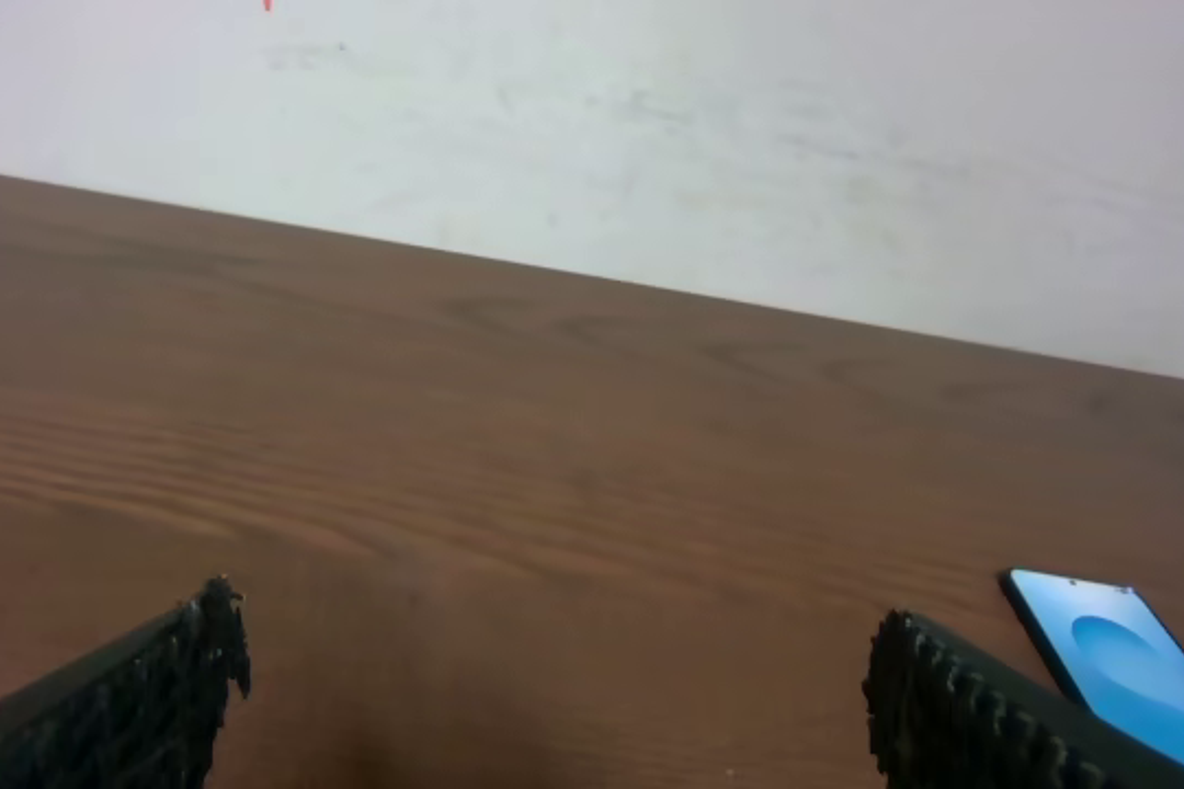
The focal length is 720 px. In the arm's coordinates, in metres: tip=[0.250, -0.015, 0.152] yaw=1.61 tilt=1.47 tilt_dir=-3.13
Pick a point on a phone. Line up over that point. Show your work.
Phone: at (1123, 669)
Spot straight below the gripper: below the picture
Offset right in the picture ≈ 0.299 m
Offset up in the picture ≈ 0.146 m
Picture right, in the arm's axes = (cos(yaw), sin(yaw)) = (cos(1.61), sin(1.61)) = (-0.039, 0.999)
Picture up, in the arm's axes = (-sin(yaw), cos(yaw)) = (-0.999, -0.039)
Move = offset right × picture right + offset up × picture up = 0.299 × (-0.039, 0.999) + 0.146 × (-0.999, -0.039) = (-0.158, 0.293) m
Goal = tip + move = (0.250, -0.015) + (-0.158, 0.293) = (0.092, 0.278) m
Distance to move = √((-0.158)² + 0.293²) = 0.333 m
Lined up before the move (within 0.02 m)? 0.333 ≥ 0.02, so no
